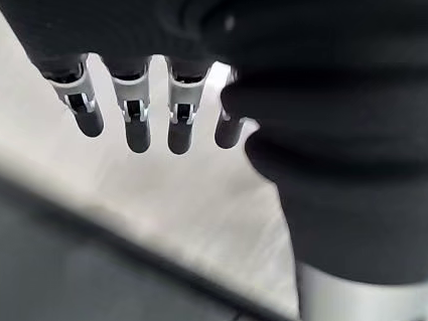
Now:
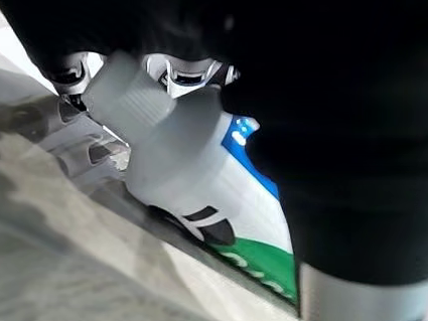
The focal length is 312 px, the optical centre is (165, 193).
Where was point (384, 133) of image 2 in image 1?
on the gripper
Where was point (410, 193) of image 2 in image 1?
on the gripper
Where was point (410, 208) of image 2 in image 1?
on the gripper
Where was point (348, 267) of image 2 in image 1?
on the gripper
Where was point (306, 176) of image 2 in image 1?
on the gripper
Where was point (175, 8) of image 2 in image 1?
on the gripper
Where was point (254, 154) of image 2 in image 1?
on the gripper
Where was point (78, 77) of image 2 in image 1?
on the gripper
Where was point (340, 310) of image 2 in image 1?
on the gripper
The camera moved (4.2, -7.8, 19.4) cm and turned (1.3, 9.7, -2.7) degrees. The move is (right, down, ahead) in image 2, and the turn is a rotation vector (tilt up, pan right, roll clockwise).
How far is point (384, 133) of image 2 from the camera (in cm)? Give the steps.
Match in image 1: it moves with the camera, so can't triangulate
Depth by eye ≈ 4.7 cm
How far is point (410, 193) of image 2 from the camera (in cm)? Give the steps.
Match in image 1: it moves with the camera, so can't triangulate
Depth by eye ≈ 5.1 cm
